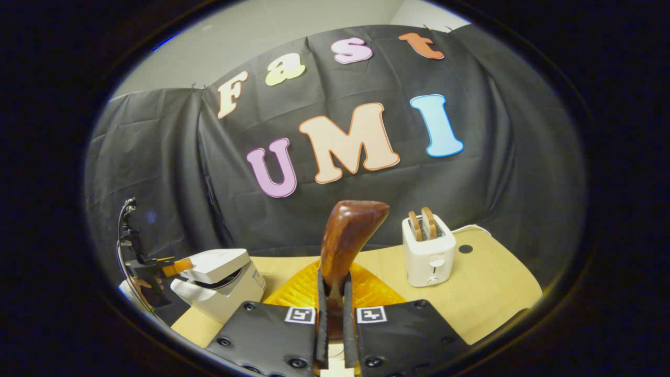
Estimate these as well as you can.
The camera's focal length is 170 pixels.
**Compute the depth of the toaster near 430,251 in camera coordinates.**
approximately 33.2 cm

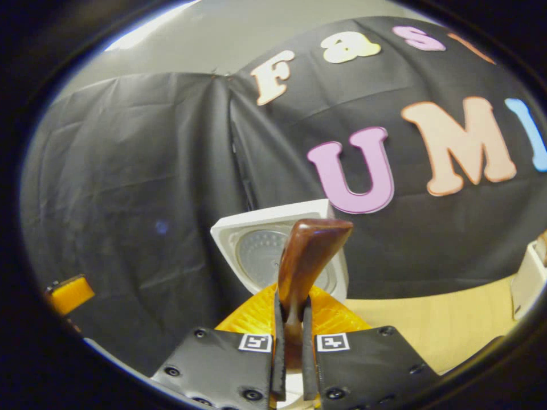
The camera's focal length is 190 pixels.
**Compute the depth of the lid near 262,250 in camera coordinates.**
approximately 29.7 cm

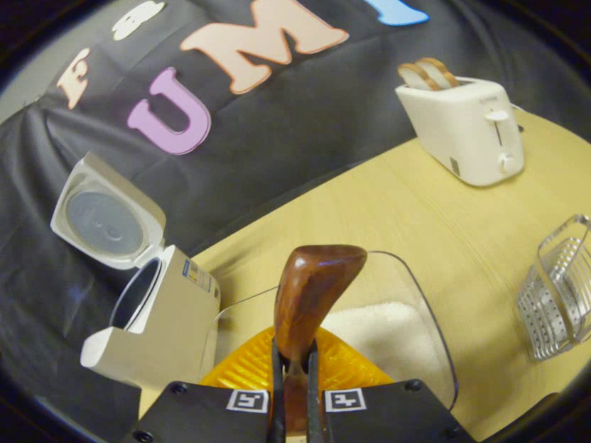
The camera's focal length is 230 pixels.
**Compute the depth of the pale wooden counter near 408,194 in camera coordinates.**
approximately 36.3 cm

